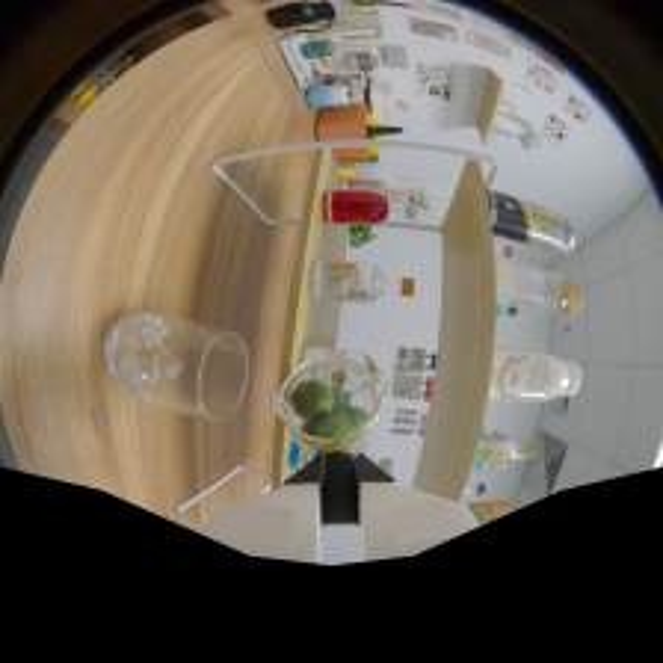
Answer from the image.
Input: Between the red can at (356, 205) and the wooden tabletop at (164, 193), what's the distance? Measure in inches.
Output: 8 inches
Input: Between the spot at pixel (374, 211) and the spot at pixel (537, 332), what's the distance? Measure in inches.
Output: 93 inches
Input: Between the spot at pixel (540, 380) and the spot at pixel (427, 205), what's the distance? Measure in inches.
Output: 53 inches
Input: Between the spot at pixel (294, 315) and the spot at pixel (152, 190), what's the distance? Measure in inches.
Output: 8 inches
